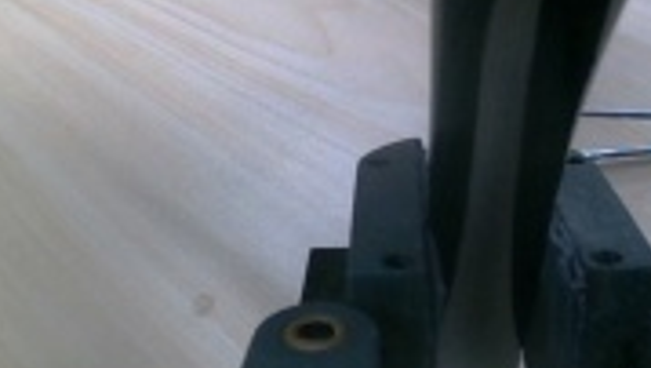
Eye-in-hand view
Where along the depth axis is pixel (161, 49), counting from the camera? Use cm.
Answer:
28.4cm from the camera.
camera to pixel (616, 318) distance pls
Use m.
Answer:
Roughly 0.073m from the viewpoint.
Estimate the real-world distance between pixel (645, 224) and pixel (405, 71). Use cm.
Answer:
I get 8.9cm.
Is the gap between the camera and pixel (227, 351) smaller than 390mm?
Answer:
Yes.
